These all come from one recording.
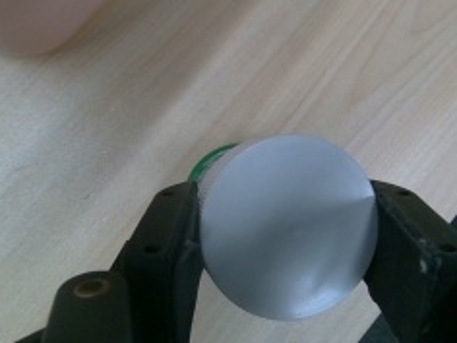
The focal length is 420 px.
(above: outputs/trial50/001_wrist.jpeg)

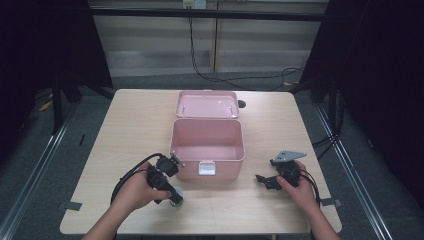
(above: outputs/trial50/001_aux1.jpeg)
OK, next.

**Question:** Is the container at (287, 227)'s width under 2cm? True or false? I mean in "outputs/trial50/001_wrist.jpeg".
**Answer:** false

